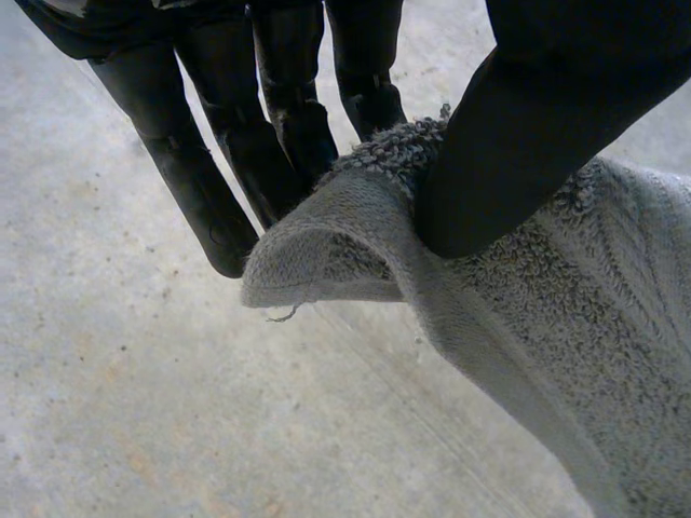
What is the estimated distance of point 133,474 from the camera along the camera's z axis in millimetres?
598

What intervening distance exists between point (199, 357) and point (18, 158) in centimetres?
53.3

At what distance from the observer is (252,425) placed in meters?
0.63

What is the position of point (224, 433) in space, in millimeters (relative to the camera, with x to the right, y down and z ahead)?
(-181, 253, 624)

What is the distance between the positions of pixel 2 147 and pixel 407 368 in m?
0.85

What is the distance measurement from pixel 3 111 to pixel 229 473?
0.82 m

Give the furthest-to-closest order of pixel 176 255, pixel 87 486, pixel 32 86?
pixel 32 86 > pixel 176 255 > pixel 87 486

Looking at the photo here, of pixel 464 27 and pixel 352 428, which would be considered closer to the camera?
pixel 352 428

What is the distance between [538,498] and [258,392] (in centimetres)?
44.2

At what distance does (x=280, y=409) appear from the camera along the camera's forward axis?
641mm

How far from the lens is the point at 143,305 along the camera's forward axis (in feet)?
2.27

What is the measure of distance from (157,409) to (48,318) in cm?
24.0

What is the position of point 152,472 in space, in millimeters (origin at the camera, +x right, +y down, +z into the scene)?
(-277, 300, 600)

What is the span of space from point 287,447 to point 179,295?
30.0cm

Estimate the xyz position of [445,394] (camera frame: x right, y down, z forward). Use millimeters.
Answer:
(155, 207, 663)

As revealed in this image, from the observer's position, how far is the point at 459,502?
607 millimetres

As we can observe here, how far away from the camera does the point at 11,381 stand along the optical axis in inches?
25.11

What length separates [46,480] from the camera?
590mm

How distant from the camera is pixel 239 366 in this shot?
2.172ft

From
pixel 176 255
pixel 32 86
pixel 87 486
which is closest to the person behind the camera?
pixel 87 486

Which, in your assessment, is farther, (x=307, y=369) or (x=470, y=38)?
(x=470, y=38)

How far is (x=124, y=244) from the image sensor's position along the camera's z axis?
733mm

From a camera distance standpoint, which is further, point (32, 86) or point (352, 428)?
point (32, 86)
